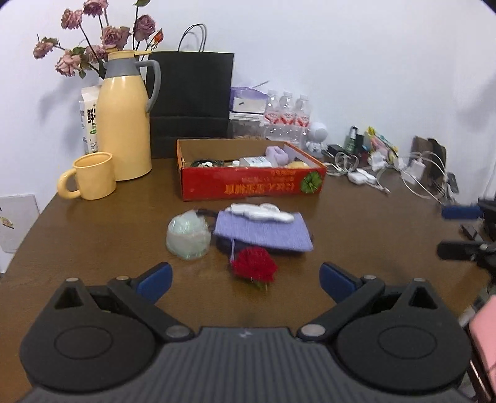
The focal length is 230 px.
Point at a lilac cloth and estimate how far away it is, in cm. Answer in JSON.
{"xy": [267, 234], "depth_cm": 33.0}
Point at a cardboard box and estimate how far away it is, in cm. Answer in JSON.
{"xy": [217, 182], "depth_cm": 44.1}
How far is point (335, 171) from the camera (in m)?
0.70
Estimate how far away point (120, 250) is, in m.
0.30
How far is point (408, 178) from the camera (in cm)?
76.4
